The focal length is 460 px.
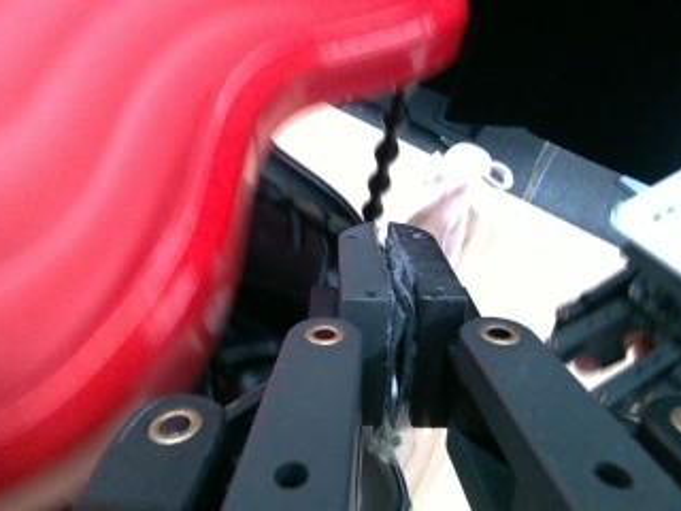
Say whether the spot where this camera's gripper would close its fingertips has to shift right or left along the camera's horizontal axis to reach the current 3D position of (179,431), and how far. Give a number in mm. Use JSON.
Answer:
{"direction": "left", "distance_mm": 30}

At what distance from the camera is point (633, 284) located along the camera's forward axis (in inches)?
10.16

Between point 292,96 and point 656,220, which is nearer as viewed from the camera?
point 292,96

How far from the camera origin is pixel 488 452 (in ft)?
0.24

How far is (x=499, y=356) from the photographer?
0.07m

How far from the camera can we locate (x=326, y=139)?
59.1 cm

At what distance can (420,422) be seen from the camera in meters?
0.09

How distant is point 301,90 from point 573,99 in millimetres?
1305

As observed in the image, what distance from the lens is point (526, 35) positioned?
115.8 centimetres

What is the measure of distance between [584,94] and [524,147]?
429 millimetres

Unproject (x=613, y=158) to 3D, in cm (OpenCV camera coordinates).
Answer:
(78.6, -27.9, 132.7)

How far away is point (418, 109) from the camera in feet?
4.94

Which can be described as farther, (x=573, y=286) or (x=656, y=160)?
(x=656, y=160)

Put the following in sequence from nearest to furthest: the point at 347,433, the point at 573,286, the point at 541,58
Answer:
1. the point at 347,433
2. the point at 573,286
3. the point at 541,58

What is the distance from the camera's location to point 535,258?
0.52 meters

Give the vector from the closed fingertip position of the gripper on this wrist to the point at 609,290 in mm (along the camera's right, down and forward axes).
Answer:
(146, 18, 155)

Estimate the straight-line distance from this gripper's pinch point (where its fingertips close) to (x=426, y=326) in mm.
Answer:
32

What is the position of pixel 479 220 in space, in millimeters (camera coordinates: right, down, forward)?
(164, -41, 545)

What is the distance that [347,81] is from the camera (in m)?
0.16

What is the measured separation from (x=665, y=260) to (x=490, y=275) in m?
0.28

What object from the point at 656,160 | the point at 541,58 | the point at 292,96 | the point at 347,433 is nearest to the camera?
the point at 347,433

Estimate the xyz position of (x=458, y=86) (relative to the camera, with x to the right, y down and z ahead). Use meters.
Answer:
(0.341, -0.490, 1.339)

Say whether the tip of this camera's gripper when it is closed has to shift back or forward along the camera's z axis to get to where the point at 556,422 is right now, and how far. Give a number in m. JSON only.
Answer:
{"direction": "back", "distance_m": 0.056}

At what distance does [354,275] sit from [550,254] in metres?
0.50

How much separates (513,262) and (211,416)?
500 mm

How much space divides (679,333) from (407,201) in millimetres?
347
